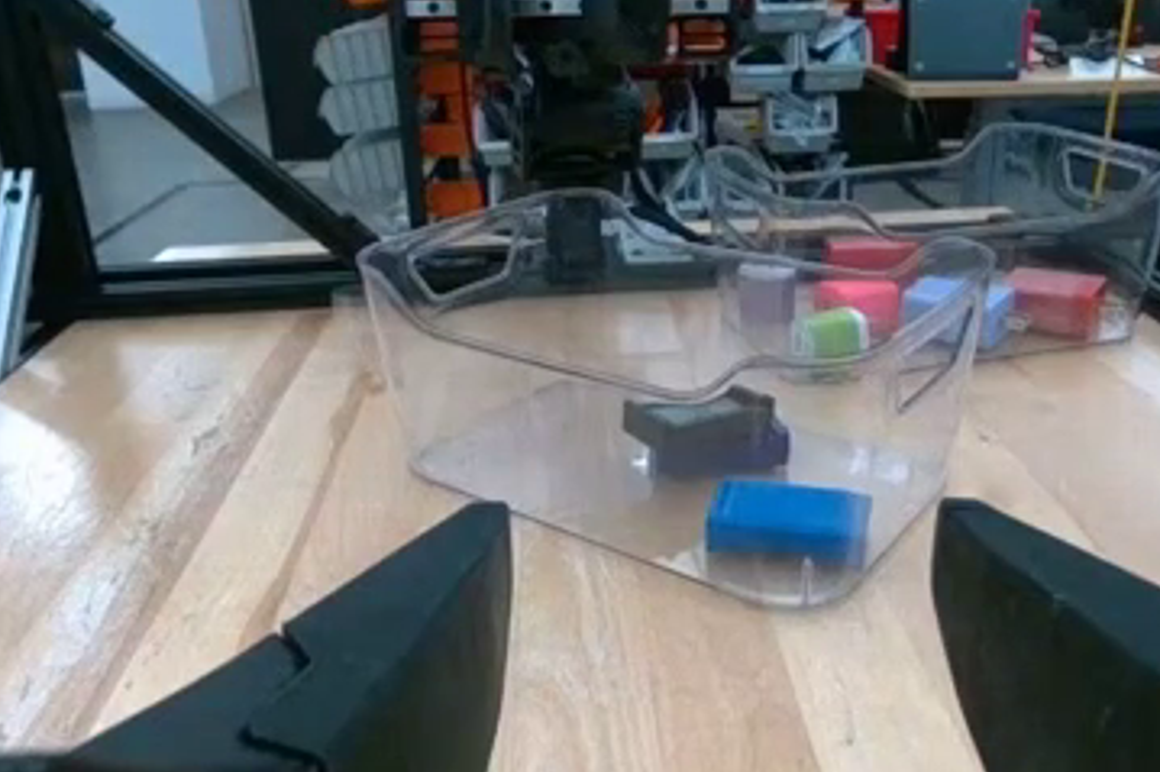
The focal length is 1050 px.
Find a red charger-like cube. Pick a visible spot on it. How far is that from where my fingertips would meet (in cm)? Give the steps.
Where the fingertips would meet: at (720, 539), depth ≈ 10.9 cm
Red charger-like cube: at (1054, 295), depth ≈ 60.3 cm
Forward = object depth - fingertip depth = 60.3 - 10.9 = 49.4 cm
Right of the fingertips ≈ 24.2 cm
Down from the fingertips ≈ -5.7 cm
Total distance = sqrt(forward^2 + right^2 + down^2) = sqrt(49.4^2 + 24.2^2 + (-5.7)^2) = 55.3 cm
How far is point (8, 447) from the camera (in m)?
0.538
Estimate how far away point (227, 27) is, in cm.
497.1
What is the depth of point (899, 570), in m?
0.409
